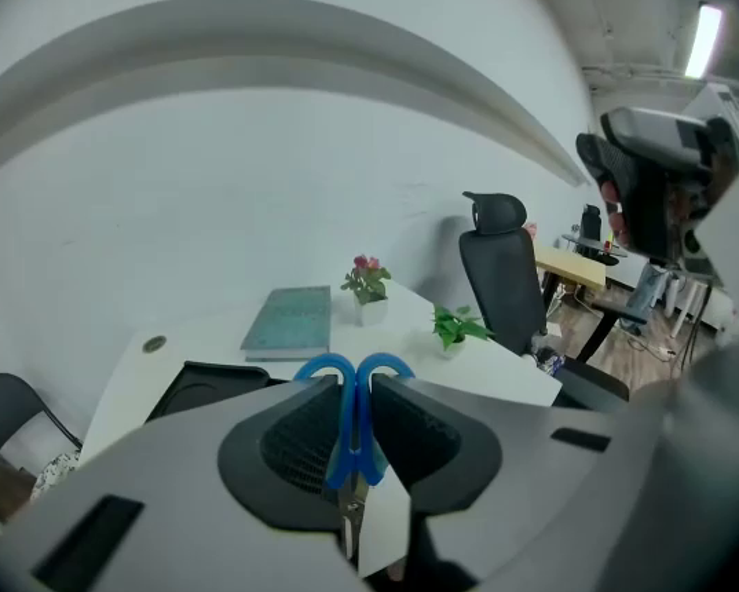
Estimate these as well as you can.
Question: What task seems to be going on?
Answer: The gripper is holding a pair of blue-handled scissors over a white table, probably to move them.

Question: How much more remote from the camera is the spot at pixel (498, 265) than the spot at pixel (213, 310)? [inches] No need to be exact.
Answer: 7 inches

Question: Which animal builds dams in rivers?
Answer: The beaver.

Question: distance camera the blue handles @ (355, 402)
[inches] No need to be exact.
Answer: 4 inches

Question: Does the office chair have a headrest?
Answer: Yes, it does.

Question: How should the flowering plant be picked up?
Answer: Grip it gently by its pot and keep it upright, avoiding the flowers and leaves.

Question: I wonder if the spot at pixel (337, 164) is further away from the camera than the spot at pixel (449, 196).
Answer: no

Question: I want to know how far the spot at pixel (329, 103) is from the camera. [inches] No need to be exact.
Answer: 16 inches

